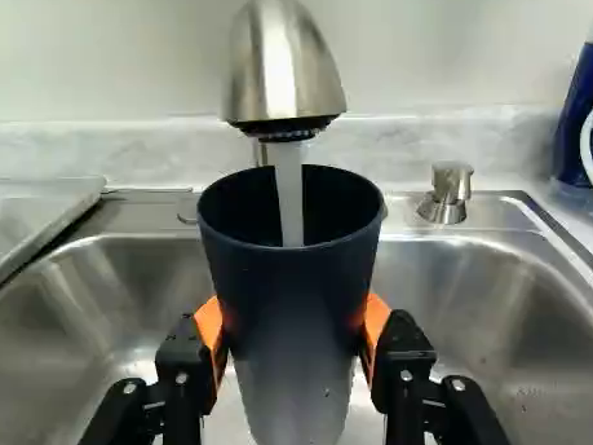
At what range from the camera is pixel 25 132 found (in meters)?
0.449

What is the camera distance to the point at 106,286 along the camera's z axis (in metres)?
0.385

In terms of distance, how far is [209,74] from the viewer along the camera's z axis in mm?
416

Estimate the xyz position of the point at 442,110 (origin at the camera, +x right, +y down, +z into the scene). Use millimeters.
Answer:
(185, -141, 407)

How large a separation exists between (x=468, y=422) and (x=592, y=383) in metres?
0.225

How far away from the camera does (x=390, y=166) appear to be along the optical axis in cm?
43.0

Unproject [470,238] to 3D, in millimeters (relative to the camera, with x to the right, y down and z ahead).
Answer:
(183, 18, 328)

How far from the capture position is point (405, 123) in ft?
1.326

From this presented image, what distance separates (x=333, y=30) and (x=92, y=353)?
1.662ft

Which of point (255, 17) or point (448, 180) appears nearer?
point (255, 17)

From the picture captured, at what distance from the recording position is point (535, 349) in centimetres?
29.6

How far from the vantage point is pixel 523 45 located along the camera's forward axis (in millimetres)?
376

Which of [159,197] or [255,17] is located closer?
[255,17]

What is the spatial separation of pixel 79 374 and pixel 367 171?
457 millimetres

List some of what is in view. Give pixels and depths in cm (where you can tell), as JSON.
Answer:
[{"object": "dark blue tumbler", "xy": [292, 324]}, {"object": "clear container", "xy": [591, 98]}, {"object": "short metal soap pump", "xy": [447, 193], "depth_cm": 34.5}, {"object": "sink", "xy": [499, 311], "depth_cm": 33.0}]

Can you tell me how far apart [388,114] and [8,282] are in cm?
46.6

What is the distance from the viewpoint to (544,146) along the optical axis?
1.322 feet

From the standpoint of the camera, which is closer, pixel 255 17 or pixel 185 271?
pixel 255 17
